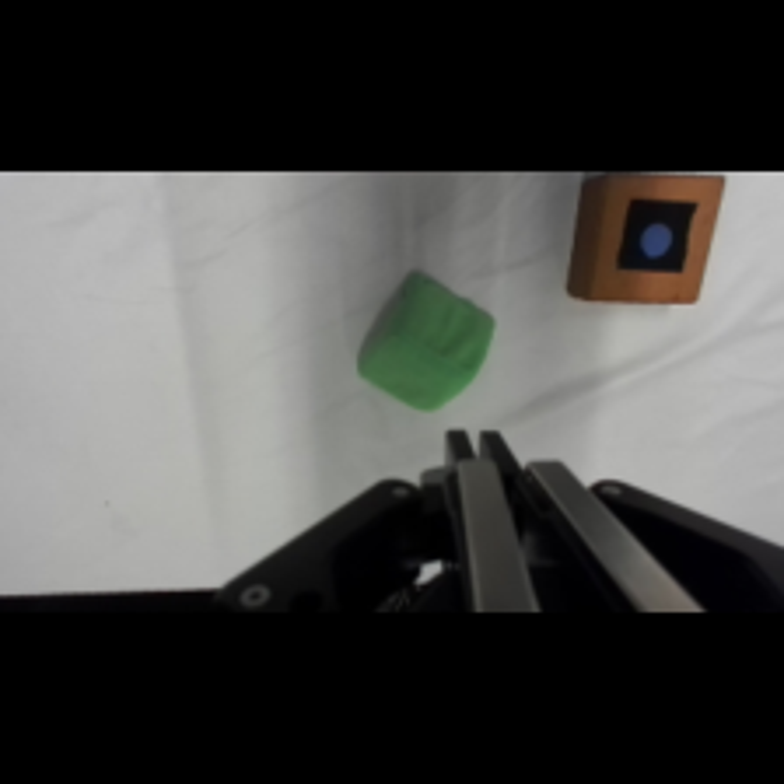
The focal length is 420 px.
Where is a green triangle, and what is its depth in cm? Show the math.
Position in the image: (428, 341)
Edges: (395, 398), (456, 296)
Span in the image = sqrt((456 - 395)**2 + (398 - 296)**2) = 119 px
Physical span ~ 9.8 cm
Distance = focal length * physical span / span in the image = 420 * 9.8 / 119 = 34.6 cm
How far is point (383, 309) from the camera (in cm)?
35.9
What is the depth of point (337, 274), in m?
0.350
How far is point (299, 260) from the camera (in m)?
0.345
